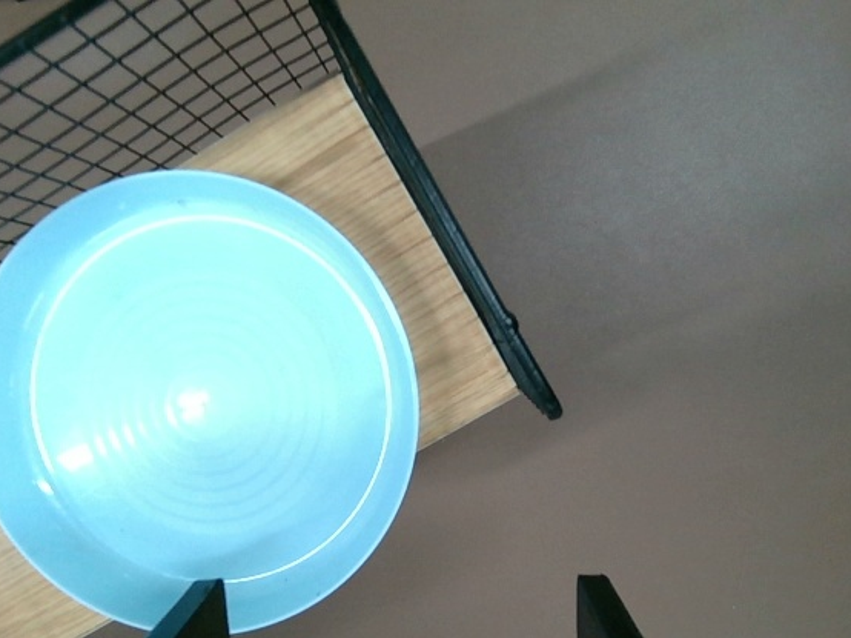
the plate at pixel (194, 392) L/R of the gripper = left
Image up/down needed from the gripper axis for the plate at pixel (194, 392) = up
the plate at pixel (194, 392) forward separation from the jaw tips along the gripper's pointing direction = 9.1 cm
